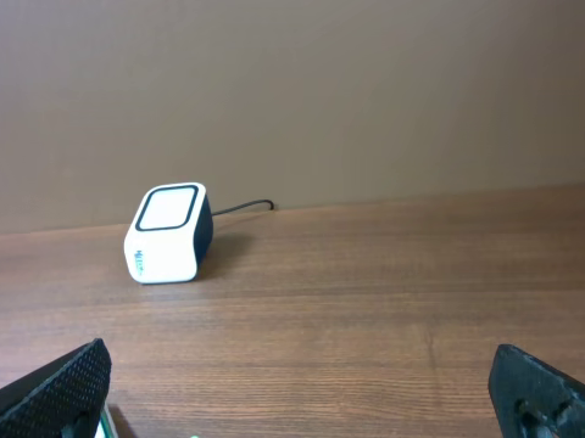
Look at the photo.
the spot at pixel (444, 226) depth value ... 20.7 inches
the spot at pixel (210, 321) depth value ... 16.4 inches
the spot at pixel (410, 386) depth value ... 12.0 inches
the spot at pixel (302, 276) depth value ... 18.4 inches
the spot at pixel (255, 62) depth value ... 22.0 inches
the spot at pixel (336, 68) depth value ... 21.7 inches
